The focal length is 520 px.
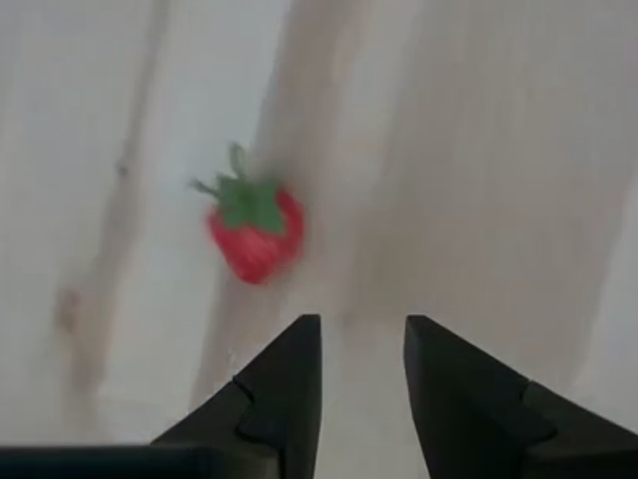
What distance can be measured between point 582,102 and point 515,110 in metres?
0.025

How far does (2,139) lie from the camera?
0.638 feet

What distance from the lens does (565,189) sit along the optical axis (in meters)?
0.193

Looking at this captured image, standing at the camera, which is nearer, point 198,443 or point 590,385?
point 198,443

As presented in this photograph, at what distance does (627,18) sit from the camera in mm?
189

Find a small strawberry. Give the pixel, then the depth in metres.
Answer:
(254, 232), 0.167 metres

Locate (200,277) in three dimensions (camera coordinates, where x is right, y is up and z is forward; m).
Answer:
(-0.045, -0.014, 0.197)

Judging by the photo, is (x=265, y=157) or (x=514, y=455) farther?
(x=265, y=157)

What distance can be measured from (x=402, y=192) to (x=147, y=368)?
0.119 metres

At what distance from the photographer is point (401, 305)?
196mm

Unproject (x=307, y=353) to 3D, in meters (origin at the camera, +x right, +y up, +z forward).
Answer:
(-0.002, -0.019, 0.084)

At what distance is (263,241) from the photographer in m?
0.169

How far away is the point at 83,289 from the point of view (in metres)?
0.197

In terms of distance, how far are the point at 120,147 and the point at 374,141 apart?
0.311 feet

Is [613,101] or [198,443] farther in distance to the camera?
[613,101]

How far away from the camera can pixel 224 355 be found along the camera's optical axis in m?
0.198

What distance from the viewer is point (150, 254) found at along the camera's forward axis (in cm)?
19.6
